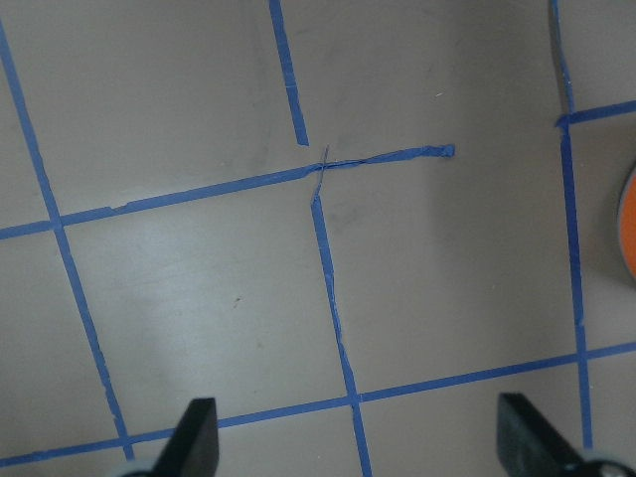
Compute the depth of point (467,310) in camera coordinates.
456 mm
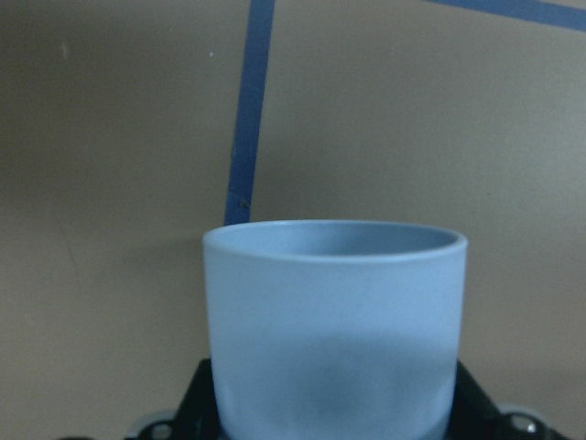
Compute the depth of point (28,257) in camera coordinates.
164 mm
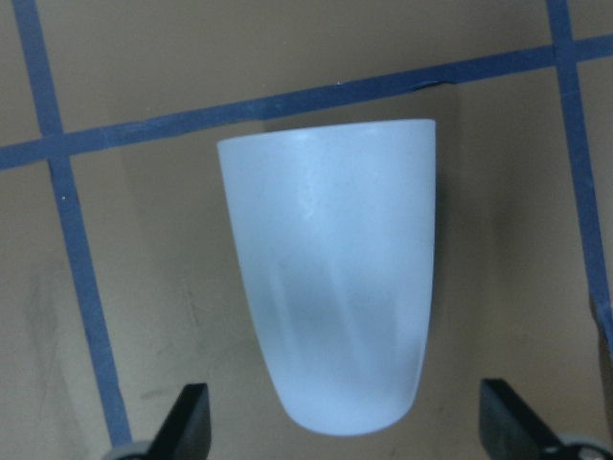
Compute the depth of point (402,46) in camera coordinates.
200 mm
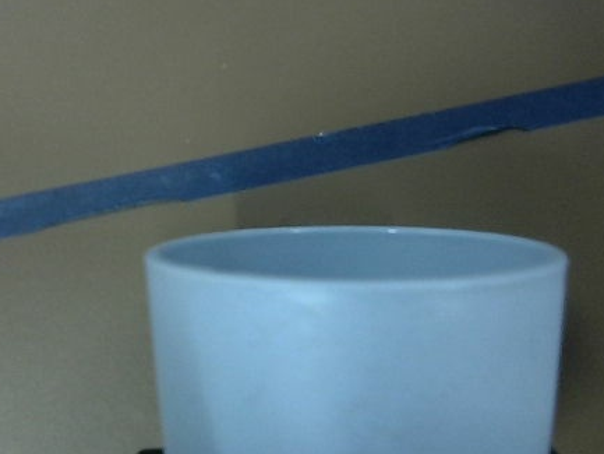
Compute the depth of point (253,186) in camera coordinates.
165 mm
